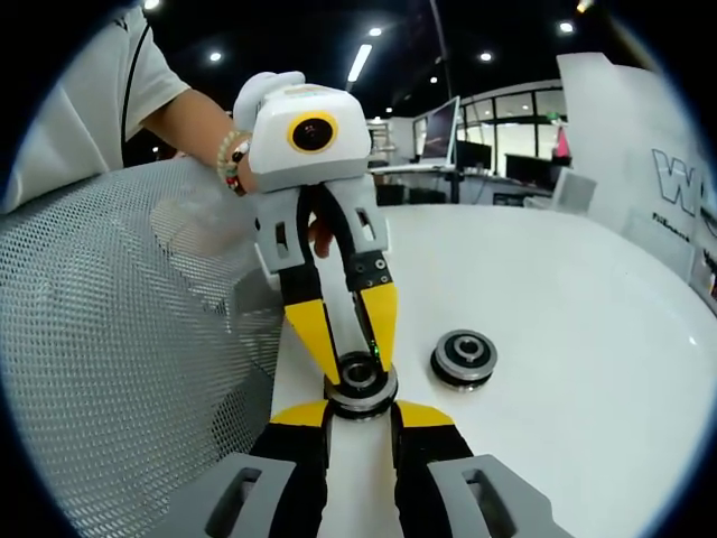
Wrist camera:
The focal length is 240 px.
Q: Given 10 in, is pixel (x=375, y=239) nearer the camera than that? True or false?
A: true
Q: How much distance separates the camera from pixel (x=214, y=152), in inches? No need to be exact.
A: 8 in from the camera.
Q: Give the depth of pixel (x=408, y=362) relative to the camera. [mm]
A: Around 156 mm.
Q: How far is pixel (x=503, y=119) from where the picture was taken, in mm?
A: 2484 mm from the camera.
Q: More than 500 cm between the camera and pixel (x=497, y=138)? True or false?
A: false
